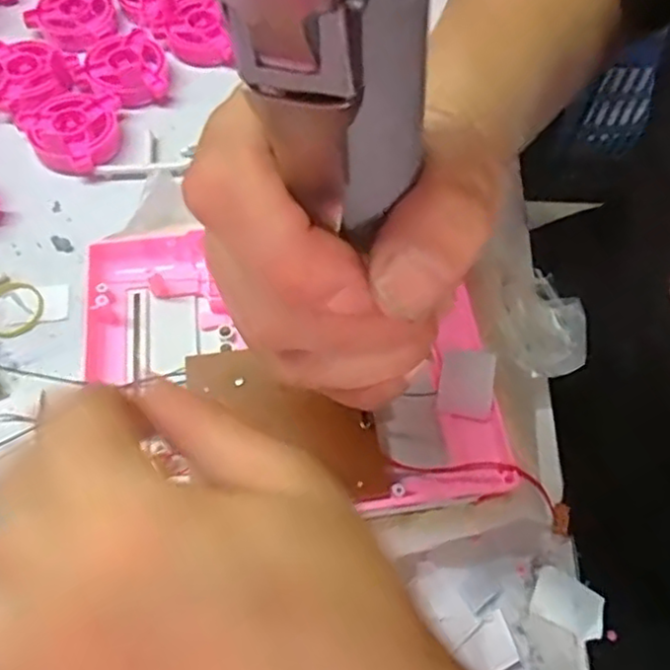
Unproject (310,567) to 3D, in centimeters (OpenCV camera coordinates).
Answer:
(-0.5, 4.9, 14.9)

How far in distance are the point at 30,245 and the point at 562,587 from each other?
29.9 cm

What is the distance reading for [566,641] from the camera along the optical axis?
273mm

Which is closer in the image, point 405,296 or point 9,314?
point 405,296

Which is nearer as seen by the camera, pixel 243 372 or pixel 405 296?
pixel 405 296

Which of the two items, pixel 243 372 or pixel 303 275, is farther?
pixel 243 372

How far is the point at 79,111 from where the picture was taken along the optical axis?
0.384 metres

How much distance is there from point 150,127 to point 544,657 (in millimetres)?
330

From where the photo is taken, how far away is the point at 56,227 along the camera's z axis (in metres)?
0.363

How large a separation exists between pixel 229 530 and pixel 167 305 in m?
0.177

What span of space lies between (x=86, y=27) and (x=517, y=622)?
406 mm

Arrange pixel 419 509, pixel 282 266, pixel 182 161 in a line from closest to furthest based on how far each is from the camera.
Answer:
pixel 282 266 < pixel 419 509 < pixel 182 161

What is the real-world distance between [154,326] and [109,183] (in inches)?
4.67

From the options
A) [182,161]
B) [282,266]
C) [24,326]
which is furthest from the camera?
[182,161]

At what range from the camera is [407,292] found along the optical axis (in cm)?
14.1

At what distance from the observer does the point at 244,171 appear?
0.135 meters

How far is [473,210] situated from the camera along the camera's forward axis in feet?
0.470

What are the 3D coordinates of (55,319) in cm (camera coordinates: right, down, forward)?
(-13.6, -0.8, 33.7)

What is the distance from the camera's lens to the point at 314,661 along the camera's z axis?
14.4cm

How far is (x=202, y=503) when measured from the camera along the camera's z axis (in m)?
0.149

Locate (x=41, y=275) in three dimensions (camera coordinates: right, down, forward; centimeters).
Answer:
(-14.8, -3.0, 35.0)

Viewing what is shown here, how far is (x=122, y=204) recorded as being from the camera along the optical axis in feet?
1.216
